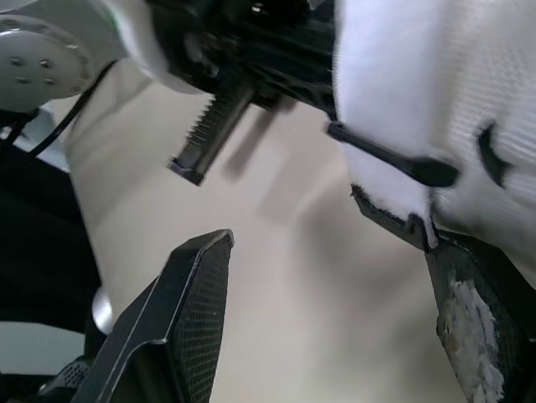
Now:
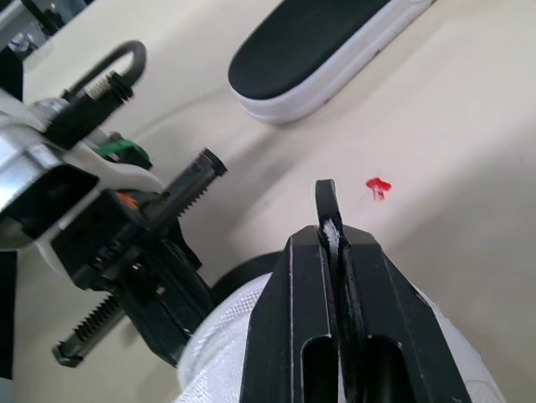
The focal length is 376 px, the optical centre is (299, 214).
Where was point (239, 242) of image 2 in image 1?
hidden
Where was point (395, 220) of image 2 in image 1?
out of view
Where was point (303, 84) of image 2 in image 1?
out of view
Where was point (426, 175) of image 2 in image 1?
out of view
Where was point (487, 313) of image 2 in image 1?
out of view
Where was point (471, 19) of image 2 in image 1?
out of view
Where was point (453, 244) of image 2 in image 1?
out of view
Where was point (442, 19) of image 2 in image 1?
out of view
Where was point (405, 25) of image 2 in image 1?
out of view
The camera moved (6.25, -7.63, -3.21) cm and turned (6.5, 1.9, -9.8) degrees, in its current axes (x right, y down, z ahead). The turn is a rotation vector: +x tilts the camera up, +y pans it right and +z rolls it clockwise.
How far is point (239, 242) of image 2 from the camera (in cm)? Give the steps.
Same point in image 1: hidden, so can't triangulate
Depth ~ 21.5 cm
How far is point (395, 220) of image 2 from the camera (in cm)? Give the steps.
Same point in image 1: out of view, so can't triangulate
Depth ~ 18.0 cm
